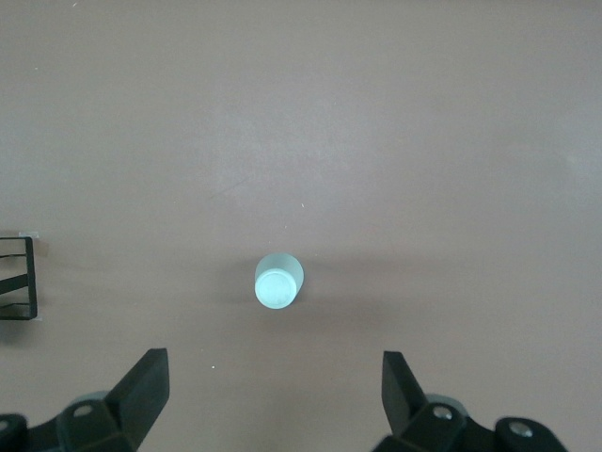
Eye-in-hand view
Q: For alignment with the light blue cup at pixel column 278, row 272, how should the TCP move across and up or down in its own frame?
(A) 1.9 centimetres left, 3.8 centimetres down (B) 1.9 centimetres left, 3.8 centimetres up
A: A
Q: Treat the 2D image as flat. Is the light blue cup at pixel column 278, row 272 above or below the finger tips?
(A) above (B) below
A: A
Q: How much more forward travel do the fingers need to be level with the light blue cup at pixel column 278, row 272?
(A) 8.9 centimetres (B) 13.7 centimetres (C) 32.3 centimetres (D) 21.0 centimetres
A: C
